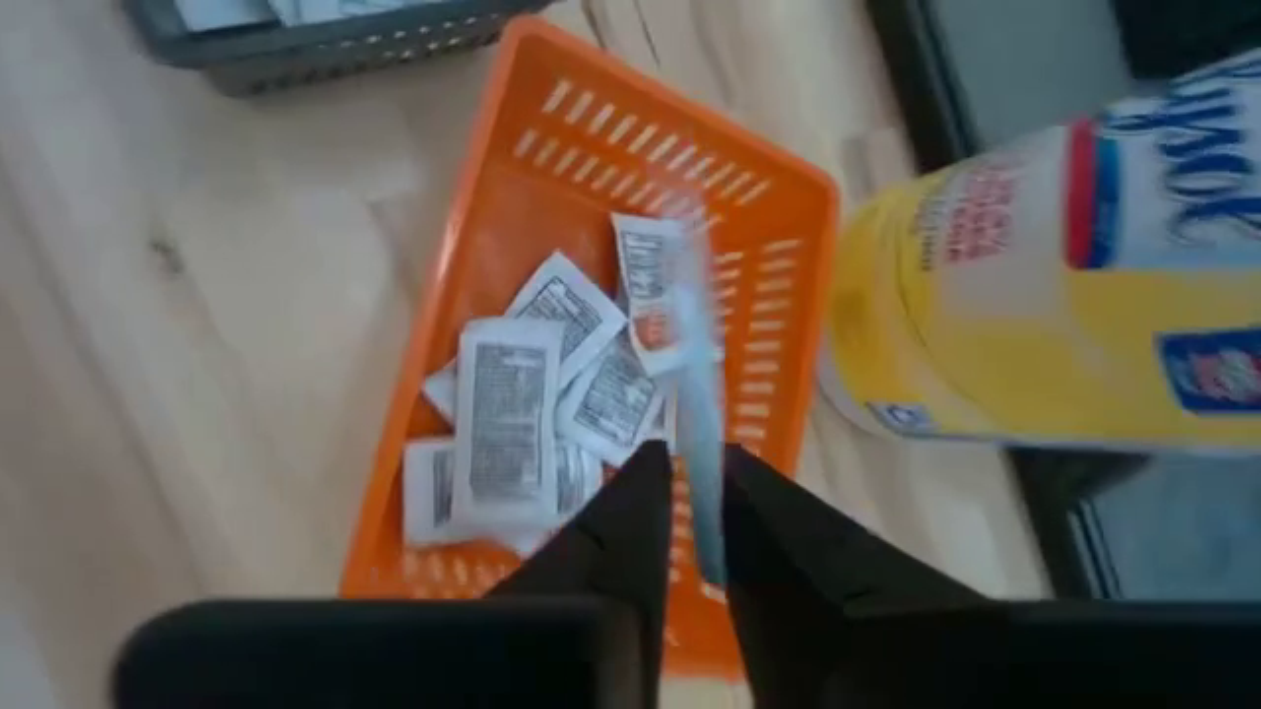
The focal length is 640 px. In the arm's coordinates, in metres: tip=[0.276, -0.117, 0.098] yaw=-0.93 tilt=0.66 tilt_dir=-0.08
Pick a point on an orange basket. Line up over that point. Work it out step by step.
Orange basket: pixel (759, 197)
Spot straight below the gripper: (525, 452)
Error right in the picture ≈ 0.060 m
Error up in the picture ≈ 0.077 m
Picture right, in the arm's axes = (cos(yaw), sin(yaw)) = (cos(-0.93), sin(-0.93)) = (0.598, -0.802)
Picture up, in the arm's axes = (-sin(yaw), cos(yaw)) = (0.802, 0.598)
Move = error right * picture right + error up * picture up = 0.060 * (0.598, -0.802) + 0.077 * (0.802, 0.598) = (0.098, -0.002) m
Target = tip + move = (0.276, -0.117) + (0.098, -0.002) = (0.374, -0.119) m
Length of the move = sqrt(0.098^2 + (-0.002)^2) = 0.098 m
Lined up before the move (within 0.02 m)? 0.098 >= 0.02, so no
